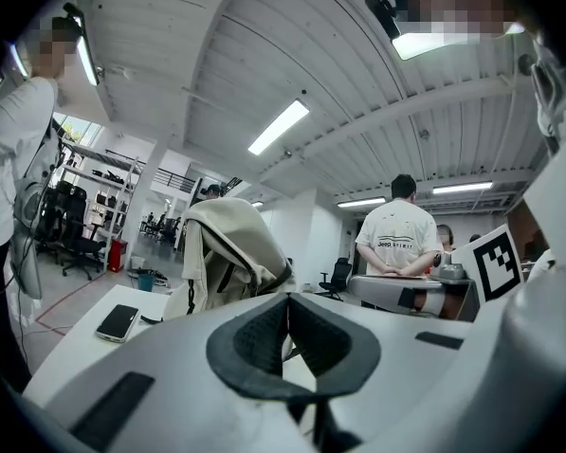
**How far from the cream bag seen at (230, 238) is pixel (337, 109), in meters?**
2.08m

**depth check: the cream bag seen at (230, 238) beyond pixel (213, 156)?**
nope

**Does pixel (282, 161) appear closer to the camera than pixel (337, 109) in this picture?**
nope

**Pixel (242, 124) is how far from the camera, in meters?**
2.04m

**Tell me how far into the scene pixel (242, 165) sits, measured from the camera. Report lengths in meters.**
3.35m

**How far into the scene is pixel (339, 234), counting from the camera, in meters?**
4.14m

**Report the point-to-point distance between pixel (282, 161) and pixel (213, 156). Report lengths in meters.**
1.61m

